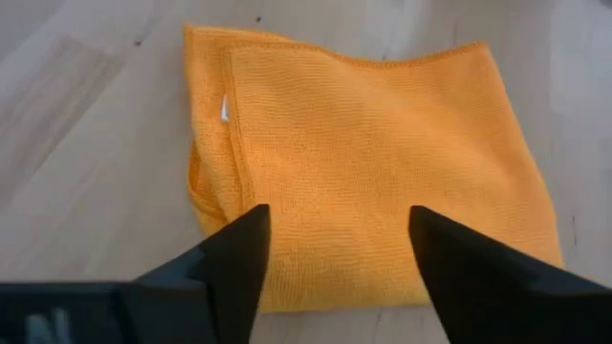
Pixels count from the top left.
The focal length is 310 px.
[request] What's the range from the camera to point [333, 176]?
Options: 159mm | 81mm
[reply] 159mm
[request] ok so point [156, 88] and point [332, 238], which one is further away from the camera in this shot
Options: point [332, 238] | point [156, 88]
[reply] point [156, 88]
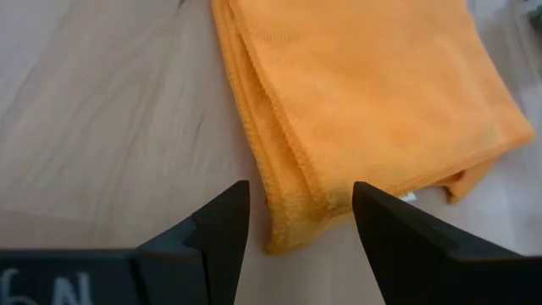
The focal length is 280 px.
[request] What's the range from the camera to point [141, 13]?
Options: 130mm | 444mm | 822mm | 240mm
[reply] 130mm
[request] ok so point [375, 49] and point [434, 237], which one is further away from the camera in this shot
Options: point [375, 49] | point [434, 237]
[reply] point [375, 49]
